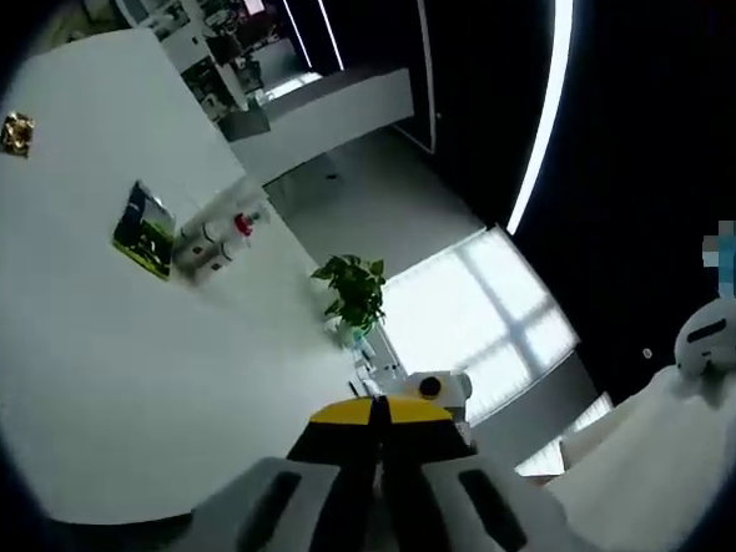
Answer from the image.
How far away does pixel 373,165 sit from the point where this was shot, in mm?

3506 mm

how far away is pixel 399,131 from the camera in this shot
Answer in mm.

3795 mm

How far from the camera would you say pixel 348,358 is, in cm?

125.7 cm

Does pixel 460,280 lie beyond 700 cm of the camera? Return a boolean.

False

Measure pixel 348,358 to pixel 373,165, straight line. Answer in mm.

3001 mm

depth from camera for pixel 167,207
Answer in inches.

14.5 in

